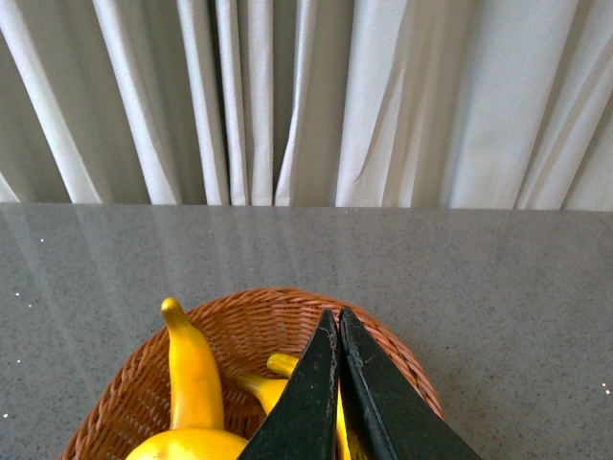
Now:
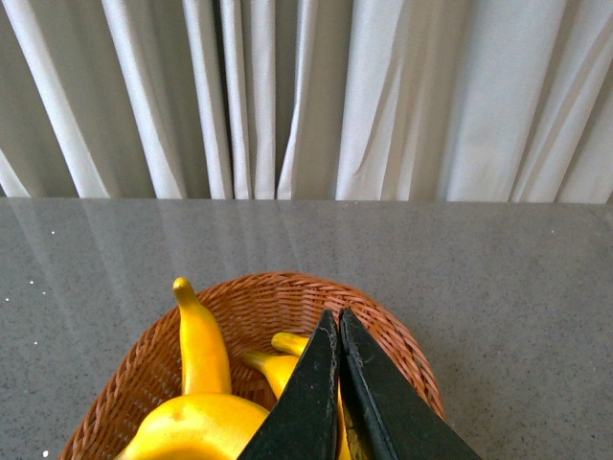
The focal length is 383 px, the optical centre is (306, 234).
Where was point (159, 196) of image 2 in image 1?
[153, 202]
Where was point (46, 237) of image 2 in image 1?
[35, 245]
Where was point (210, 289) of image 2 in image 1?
[202, 307]
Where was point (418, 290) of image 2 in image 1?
[421, 304]
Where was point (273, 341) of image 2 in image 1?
[268, 363]
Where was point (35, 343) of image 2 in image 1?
[18, 361]
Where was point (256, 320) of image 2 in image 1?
[251, 338]
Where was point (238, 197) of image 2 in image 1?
[234, 203]
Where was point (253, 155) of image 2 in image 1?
[250, 160]
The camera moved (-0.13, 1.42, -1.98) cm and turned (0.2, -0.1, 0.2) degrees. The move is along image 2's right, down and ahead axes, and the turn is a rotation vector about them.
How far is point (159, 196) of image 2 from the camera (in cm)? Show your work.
Same point in image 1: (153, 202)
Lens distortion: small
Corrected for the turn = (153, 202) rotated by (-0.2, 0.1, -0.2) degrees = (154, 204)
Parallax in y = 204 − 196 = 8 px, too small to triangulate
Depth ≈ 65.7 cm
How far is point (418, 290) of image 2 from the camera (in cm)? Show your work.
Same point in image 1: (421, 304)
Lens distortion: small
Corrected for the turn = (421, 304) rotated by (-0.2, 0.1, -0.2) degrees = (422, 305)
Parallax in y = 305 − 290 = 15 px
Pixels from centre = 305 − 234 = 71 px
Depth = (focal length × move down − pixels from centre × move ahead) ÷ parallax = (383 × 1.42 − 71 × (-1.98)) ÷ 15 = (543.86 − (-140.58)) ÷ 15 = 684.44 ÷ 15 = 45.6 cm
